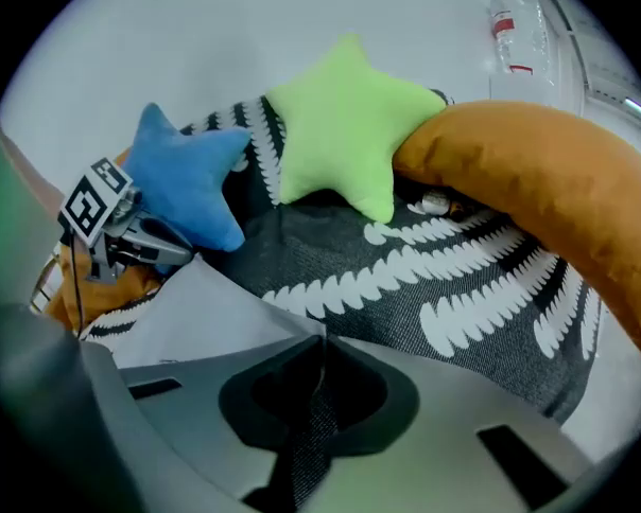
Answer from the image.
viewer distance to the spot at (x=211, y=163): 22.7 centimeters.
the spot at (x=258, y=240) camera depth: 28.5 centimeters.
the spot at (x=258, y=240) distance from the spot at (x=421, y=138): 31.7 centimeters.
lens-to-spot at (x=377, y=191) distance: 23.4 centimeters.
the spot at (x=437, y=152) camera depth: 16.7 centimeters.
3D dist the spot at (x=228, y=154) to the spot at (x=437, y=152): 34.0 centimeters.
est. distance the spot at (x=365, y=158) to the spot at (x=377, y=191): 5.3 centimeters.
